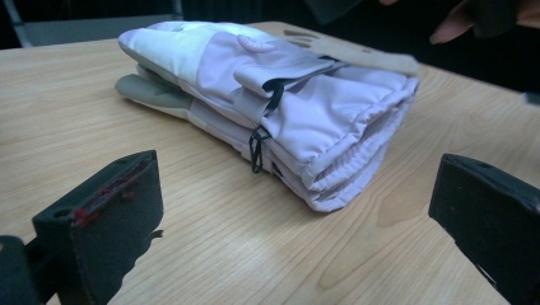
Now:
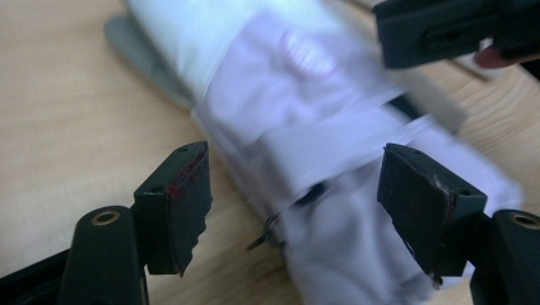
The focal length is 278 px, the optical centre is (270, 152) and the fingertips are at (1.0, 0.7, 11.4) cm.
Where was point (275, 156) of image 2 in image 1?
[245, 74]
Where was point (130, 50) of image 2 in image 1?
[137, 92]
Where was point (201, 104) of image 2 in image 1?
[194, 84]
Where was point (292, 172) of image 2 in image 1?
[258, 77]
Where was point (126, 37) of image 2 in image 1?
[133, 83]
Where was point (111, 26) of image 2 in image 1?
[120, 82]
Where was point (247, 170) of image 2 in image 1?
[235, 110]
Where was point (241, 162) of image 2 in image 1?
[229, 108]
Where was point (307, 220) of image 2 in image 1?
[279, 117]
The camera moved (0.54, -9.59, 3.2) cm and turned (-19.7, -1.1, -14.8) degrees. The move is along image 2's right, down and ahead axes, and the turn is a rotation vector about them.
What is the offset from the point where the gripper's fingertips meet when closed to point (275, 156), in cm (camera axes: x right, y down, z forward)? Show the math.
In image 1: (245, 74)
Lens distortion: small
With the camera's turn undone = (245, 74) rotated by (19.7, 1.1, 14.8) degrees = (285, -48)
Parallax in y = -48 − 156 = -204 px
Pixels from centre = -48 − 152 = -200 px
Depth = (focal length × move down − pixels from centre × move ahead) / parallax = (278 × (-9.59) − (-200) × 3.2) / (-204) = (-2666.02 − (-640)) / (-204) = -2026.02 / (-204) = 9.9 cm
Right of the camera = (x − centre x) × depth / focal length = (275 − 270) × 9.9 / 278 = 0.2 cm
Down from the camera = (y − centre y) × depth / focal length = (156 − 152) × 9.9 / 278 = 0.1 cm
From the fingertips = (right, down, depth) − fingertips = (0.2, 0.1, 9.9) − (1.0, 0.7, 11.4) = (-0.8, -0.6, -1.5) cm
Would closing now pinch that exact spot? yes
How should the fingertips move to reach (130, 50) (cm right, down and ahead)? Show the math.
In image 1: (137, 92)
Lens distortion: small
With the camera's turn undone = (137, 92) rotated by (19.7, 1.1, 14.8) degrees = (157, -58)
Parallax in y = -58 − 50 = -108 px
Pixels from centre = -58 − 152 = -210 px
Depth = (focal length × move down − pixels from centre × move ahead) / parallax = (278 × (-9.59) − (-210) × 3.2) / (-108) = (-2666.02 − (-672)) / (-108) = -1994.02 / (-108) = 18.5 cm
Right of the camera = (x − centre x) × depth / focal length = (130 − 270) × 18.5 / 278 = -9.3 cm
Down from the camera = (y − centre y) × depth / focal length = (50 − 152) × 18.5 / 278 = -6.8 cm
From the fingertips = (right, down, depth) − fingertips = (-9.3, -6.8, 18.5) − (1.0, 0.7, 11.4) = (-10.3, -7.5, 7.1) cm
Would closing now pinch that exact spot? no
